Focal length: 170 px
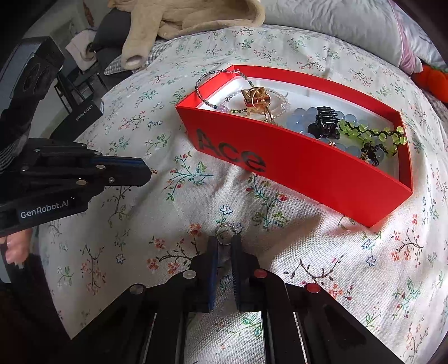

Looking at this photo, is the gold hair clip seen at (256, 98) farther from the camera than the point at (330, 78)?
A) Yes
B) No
B)

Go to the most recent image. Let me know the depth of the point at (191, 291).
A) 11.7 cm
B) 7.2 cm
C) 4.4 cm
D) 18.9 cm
B)

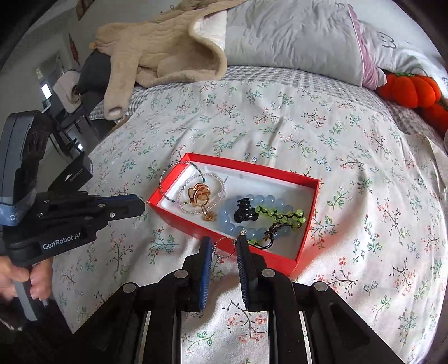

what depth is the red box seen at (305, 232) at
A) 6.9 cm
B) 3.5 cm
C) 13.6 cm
C)

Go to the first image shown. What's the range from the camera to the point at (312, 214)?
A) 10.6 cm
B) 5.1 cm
A)

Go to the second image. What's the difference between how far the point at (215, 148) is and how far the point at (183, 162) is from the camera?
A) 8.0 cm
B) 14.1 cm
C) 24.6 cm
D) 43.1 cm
A)

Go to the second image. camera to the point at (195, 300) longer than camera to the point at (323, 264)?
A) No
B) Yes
A)

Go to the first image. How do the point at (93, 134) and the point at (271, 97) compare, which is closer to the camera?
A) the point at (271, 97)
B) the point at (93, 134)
A)

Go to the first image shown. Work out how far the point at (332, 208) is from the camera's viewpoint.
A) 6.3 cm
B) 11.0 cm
B)

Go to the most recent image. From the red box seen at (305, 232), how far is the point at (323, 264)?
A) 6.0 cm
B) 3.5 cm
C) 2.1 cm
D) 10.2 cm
A)

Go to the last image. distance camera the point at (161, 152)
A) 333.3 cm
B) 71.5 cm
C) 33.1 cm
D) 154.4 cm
C)

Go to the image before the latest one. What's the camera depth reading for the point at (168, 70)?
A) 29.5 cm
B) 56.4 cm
A)

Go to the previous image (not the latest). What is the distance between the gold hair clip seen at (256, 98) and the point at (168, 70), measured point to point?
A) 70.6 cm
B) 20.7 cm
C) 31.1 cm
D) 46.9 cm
C)

